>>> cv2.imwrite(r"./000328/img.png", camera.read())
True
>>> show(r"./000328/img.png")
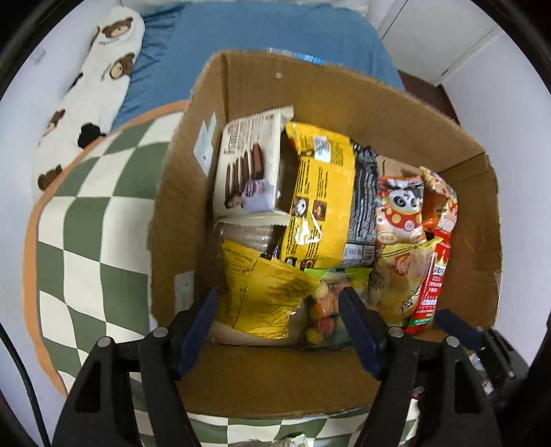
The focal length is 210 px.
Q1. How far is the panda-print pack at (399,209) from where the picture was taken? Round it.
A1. 0.20 m.

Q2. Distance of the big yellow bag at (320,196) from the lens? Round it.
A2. 0.17 m.

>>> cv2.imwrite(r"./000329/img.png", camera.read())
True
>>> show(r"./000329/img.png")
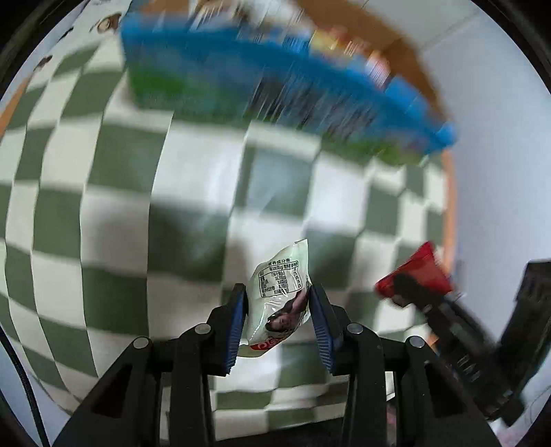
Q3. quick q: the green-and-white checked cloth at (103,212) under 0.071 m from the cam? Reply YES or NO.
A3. NO.

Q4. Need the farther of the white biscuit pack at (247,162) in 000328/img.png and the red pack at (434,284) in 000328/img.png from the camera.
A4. The red pack.

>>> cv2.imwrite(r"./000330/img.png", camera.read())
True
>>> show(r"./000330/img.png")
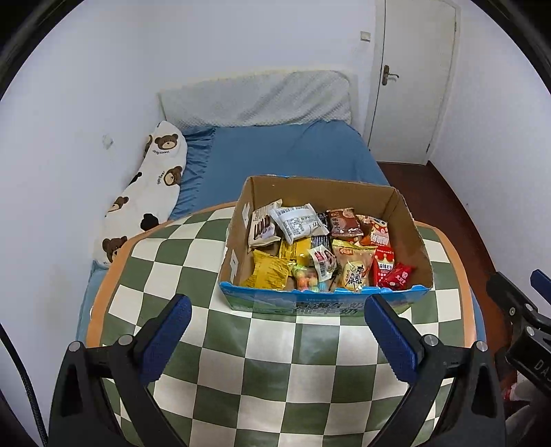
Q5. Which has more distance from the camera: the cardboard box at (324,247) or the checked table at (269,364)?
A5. The cardboard box.

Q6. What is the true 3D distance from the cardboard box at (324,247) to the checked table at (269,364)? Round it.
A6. 0.22 m.

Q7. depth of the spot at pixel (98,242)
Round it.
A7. 0.72 m.

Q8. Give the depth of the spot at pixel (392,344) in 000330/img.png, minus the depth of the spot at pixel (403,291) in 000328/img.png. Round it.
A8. -0.10 m.

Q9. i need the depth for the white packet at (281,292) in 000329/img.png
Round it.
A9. 0.12 m.

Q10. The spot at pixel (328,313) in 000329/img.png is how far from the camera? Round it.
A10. 0.09 m.

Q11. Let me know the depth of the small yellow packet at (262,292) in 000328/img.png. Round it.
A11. 0.15 m.

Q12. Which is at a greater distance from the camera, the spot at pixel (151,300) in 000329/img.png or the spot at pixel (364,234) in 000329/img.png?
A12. The spot at pixel (364,234) in 000329/img.png.

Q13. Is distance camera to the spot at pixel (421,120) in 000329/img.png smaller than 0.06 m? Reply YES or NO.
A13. NO.

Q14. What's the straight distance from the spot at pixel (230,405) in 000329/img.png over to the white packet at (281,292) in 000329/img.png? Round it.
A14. 0.21 m.

